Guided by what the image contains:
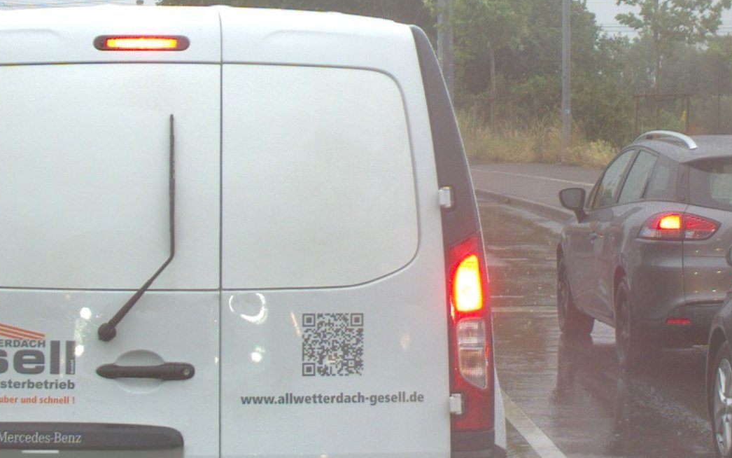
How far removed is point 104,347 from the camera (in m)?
5.76

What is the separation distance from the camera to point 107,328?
5755 millimetres

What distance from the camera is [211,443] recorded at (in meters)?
5.75

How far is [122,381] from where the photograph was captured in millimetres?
5779

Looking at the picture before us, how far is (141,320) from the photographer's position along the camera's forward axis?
5.76 metres

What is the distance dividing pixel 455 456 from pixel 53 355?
3.28 feet

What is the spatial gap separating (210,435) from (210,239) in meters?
0.46

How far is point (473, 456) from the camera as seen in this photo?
5.82 metres

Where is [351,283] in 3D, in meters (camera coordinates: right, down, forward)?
(-0.04, 0.13, 5.80)

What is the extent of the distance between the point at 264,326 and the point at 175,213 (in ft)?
1.14

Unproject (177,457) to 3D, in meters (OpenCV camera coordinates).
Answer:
(-0.45, 0.55, 5.78)

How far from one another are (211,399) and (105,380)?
0.26 metres

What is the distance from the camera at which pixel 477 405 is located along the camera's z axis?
5.87 metres

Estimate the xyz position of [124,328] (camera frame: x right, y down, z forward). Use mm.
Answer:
(-585, 237, 5793)

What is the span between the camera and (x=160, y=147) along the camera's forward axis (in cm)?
576

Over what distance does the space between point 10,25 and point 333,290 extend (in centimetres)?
101

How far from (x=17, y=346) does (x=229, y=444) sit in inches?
22.1

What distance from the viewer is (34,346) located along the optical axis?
576 cm
